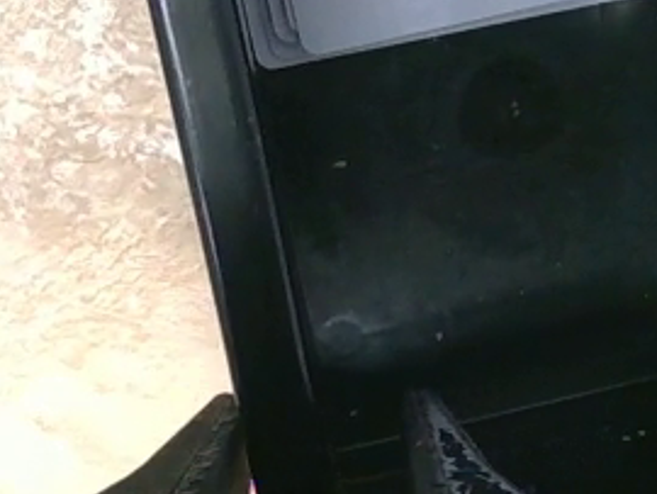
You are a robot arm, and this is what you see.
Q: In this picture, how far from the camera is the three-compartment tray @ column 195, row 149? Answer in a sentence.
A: The three-compartment tray @ column 195, row 149 has a depth from the camera of 11.0 cm.
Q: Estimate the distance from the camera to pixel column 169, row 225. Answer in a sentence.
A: The depth at pixel column 169, row 225 is 19.3 cm.
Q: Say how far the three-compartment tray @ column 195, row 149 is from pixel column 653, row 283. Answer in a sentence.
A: Measured point to point, the three-compartment tray @ column 195, row 149 and pixel column 653, row 283 are 12.8 cm apart.
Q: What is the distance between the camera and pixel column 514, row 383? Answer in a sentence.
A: Measured from the camera, pixel column 514, row 383 is 20.3 cm away.
